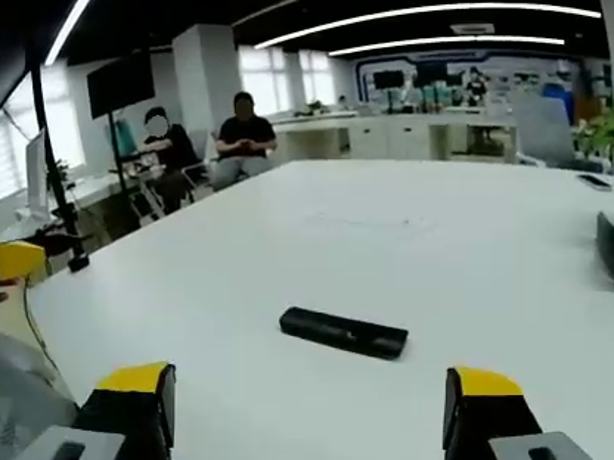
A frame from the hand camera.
**Estimate how far from the lens the spot at (58, 305) is.**
The camera is 0.45 m from the spot at (58, 305).

**Estimate how far from the lens the spot at (384, 74) is.**
The camera is 3.68 m from the spot at (384, 74).

**Estimate how far from the lens the spot at (527, 52) is.**
The camera is 3.10 m from the spot at (527, 52).

**Estimate how far from the lens the spot at (197, 52) is.**
The camera is 2.41 m from the spot at (197, 52).

